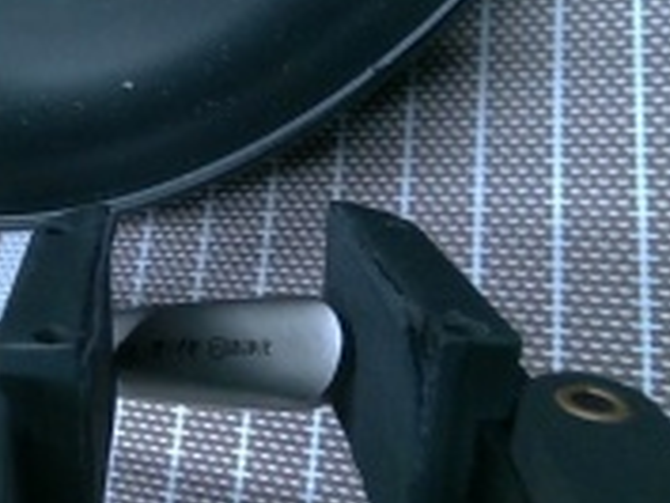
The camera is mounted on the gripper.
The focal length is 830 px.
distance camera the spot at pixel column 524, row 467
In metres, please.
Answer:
0.071
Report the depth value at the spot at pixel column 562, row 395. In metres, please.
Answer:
0.076
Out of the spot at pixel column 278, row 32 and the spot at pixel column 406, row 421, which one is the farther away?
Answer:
spot at pixel column 278, row 32
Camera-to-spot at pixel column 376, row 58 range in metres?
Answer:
0.137
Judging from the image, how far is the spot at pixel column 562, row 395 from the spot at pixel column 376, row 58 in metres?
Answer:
0.075
